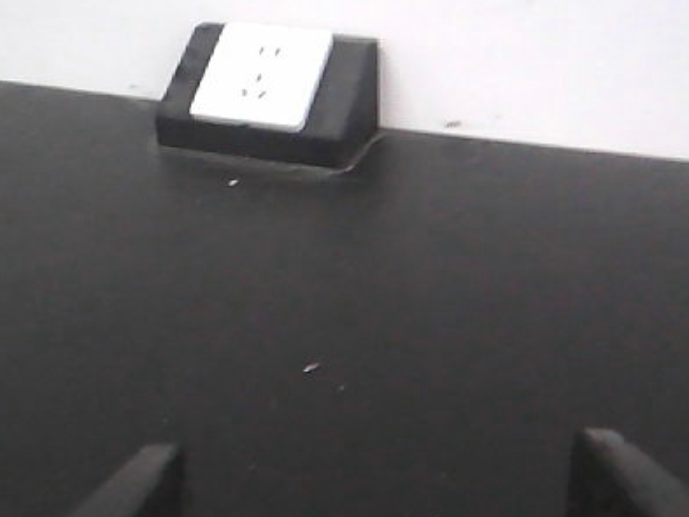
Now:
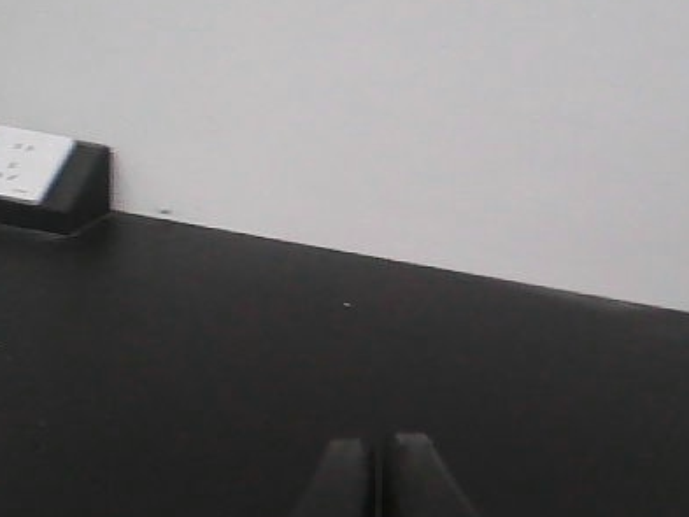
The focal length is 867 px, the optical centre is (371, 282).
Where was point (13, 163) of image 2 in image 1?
[259, 75]
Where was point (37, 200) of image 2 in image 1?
[298, 125]
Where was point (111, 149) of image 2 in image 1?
[378, 43]
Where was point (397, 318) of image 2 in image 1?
out of view
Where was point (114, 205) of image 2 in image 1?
[385, 121]
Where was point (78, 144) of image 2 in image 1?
[336, 40]
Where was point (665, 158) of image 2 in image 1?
out of view
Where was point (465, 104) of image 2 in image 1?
out of view
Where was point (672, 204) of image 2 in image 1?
out of view
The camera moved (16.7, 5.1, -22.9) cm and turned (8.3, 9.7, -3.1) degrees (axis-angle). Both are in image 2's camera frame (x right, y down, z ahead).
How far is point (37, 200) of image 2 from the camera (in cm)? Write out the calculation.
Match in image 1: (298, 125)
Lens distortion: small
Without the rotation = (298, 125) rotated by (-8.3, -9.7, 3.1) degrees = (154, 242)
Parallax in x = 154 - 37 = 117 px
Pixels from centre = 154 - 371 = -217 px
Depth = (focal length * move right - pixels from centre * move ahead) / parallax = (867 * 16.7 - (-217) * (-22.9)) / 117 = (14478.9 - 4969.3) / 117 = 9509.6 / 117 = 81.3 cm
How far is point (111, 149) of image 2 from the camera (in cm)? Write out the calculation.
Match in image 1: (378, 43)
Lens distortion: small
Without the rotation = (378, 43) rotated by (-8.3, -9.7, 3.1) degrees = (241, 169)
Parallax in x = 241 - 111 = 130 px
Pixels from centre = 241 - 371 = -130 px
Depth = (focal length * move right - pixels from centre * move ahead) / parallax = (867 * 16.7 - (-130) * (-22.9)) / 130 = (14478.9 - 2977) / 130 = 11501.9 / 130 = 88.5 cm
